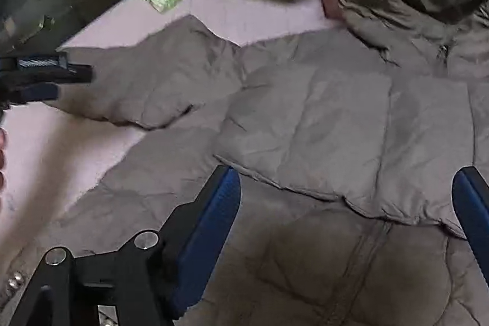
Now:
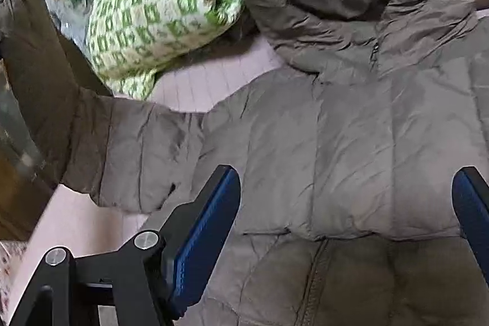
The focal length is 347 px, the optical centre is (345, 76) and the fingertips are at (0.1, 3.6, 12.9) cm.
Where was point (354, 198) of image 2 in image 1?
[429, 184]
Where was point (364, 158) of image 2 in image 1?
[444, 147]
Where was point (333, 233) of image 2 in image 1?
[393, 214]
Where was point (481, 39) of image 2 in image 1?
out of view
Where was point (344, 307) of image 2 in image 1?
[391, 293]
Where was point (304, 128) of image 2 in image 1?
[374, 98]
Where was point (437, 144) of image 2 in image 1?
out of view
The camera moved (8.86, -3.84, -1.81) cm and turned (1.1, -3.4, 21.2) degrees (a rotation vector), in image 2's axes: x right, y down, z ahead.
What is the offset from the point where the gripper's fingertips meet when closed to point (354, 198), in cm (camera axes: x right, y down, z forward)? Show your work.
Match in image 1: (429, 184)
Lens distortion: small
With the camera's turn undone = (429, 184) rotated by (-1.1, 3.4, -21.2) degrees = (487, 151)
Parallax in x = 487 - 354 = 133 px
Pixels from centre = 487 - 345 = 142 px
Depth = (focal length × move right - pixels from centre × move ahead) / parallax = (347 × 8.86 - 142 × (-1.81)) / 133 = (3074.42 - (-257.02)) / 133 = 3331.44 / 133 = 25.0 cm
Right of the camera ≈ 0.7 cm
Down from the camera ≈ 9.2 cm
From the fingertips = (right, down, depth) - fingertips = (0.7, 9.2, 25.0) - (0.1, 3.6, 12.9) = (0.6, 5.6, 12.1) cm
Between the fingers? no
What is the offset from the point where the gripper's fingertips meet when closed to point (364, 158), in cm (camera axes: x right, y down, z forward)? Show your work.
Match in image 1: (444, 147)
Lens distortion: small
With the camera's turn undone = (444, 147) rotated by (-1.1, 3.4, -21.2) degrees = (487, 110)
Parallax in x = 487 - 364 = 123 px
Pixels from centre = 487 - 345 = 142 px
Depth = (focal length × move right - pixels from centre × move ahead) / parallax = (347 × 8.86 - 142 × (-1.81)) / 123 = (3074.42 - (-257.02)) / 123 = 3331.44 / 123 = 27.1 cm
Right of the camera = (x - centre x) × depth / focal length = (364 - 345) × 27.1 / 347 = 1.5 cm
Down from the camera = (y - centre y) × depth / focal length = (158 - 76) × 27.1 / 347 = 6.4 cm
From the fingertips = (right, down, depth) - fingertips = (1.5, 6.4, 27.1) - (0.1, 3.6, 12.9) = (1.4, 2.8, 14.2) cm
Between the fingers? no
